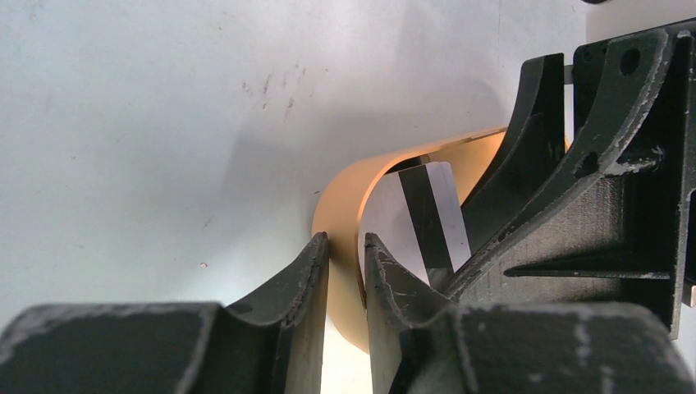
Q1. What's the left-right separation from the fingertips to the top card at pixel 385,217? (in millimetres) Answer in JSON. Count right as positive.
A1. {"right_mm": 19}

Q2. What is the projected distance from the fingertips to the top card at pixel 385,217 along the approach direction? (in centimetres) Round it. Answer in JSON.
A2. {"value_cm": 2}

